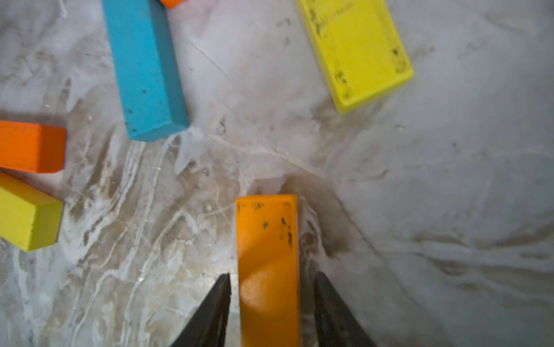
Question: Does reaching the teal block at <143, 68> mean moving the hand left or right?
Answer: left

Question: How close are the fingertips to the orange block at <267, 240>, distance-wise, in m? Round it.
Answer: about 0.03 m

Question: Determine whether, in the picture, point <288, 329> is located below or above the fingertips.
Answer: below

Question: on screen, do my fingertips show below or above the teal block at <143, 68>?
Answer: below

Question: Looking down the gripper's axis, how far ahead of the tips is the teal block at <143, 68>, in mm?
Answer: about 49 mm

